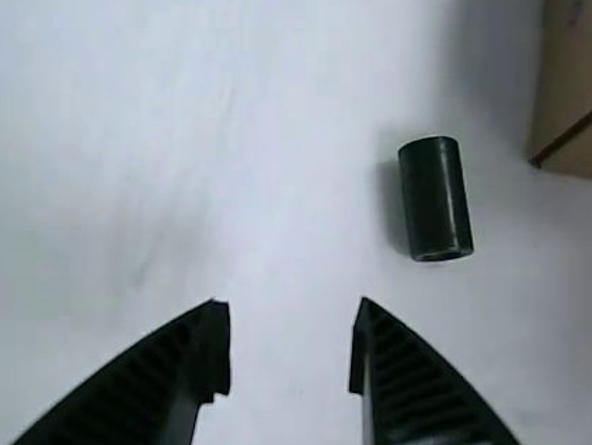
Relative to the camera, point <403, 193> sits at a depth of 20 cm.
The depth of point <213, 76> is 21 cm.
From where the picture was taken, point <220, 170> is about 20 cm away.
